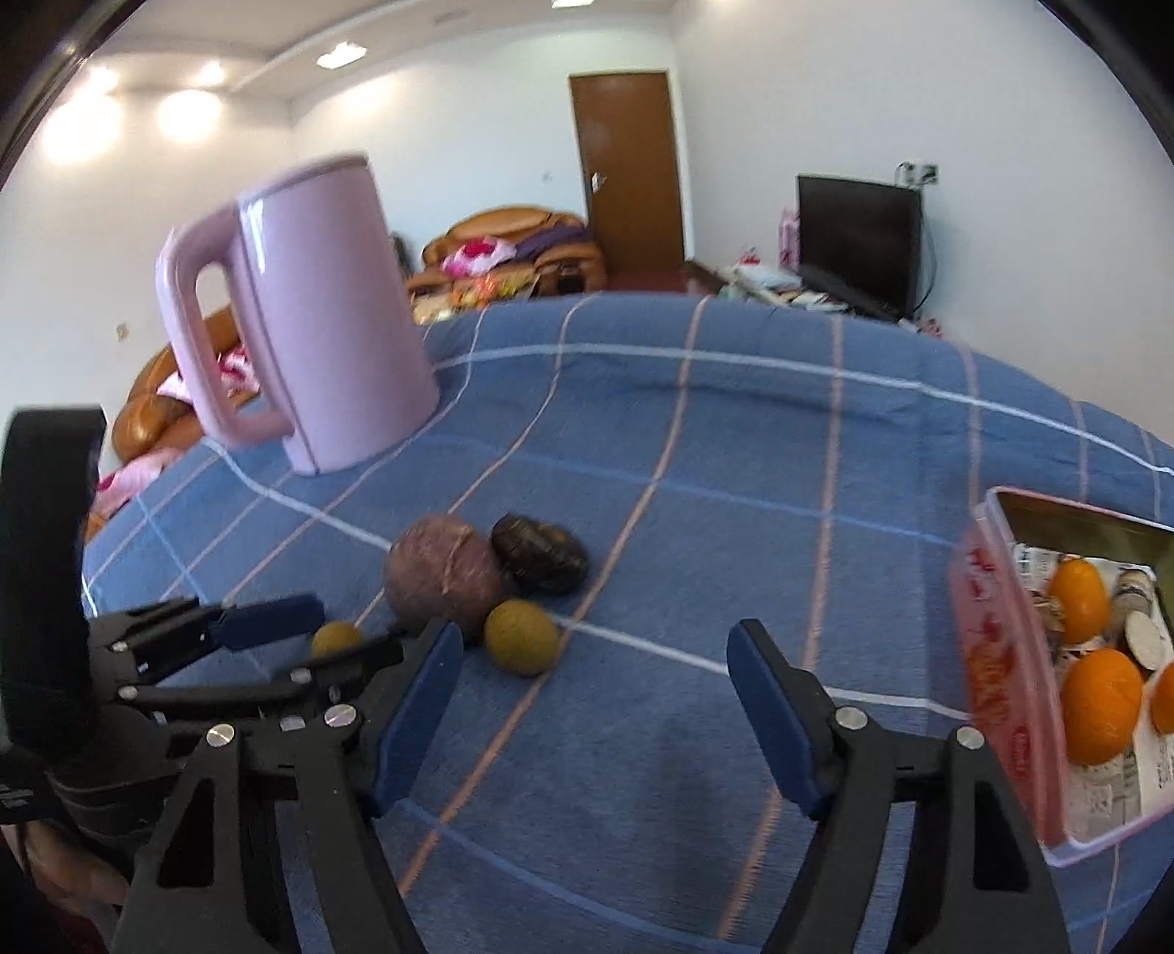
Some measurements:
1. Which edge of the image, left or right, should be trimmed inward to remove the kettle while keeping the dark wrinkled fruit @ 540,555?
left
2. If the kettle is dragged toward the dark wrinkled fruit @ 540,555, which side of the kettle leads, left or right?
right
